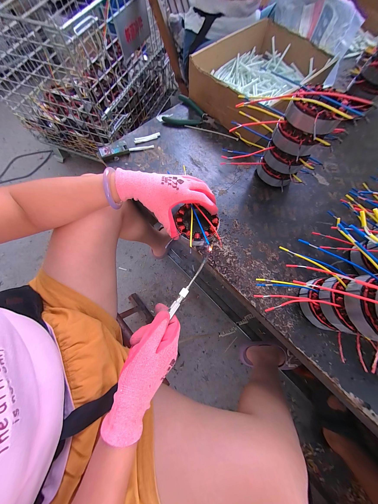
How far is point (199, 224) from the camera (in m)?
0.316
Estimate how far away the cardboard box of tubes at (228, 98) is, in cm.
44.8
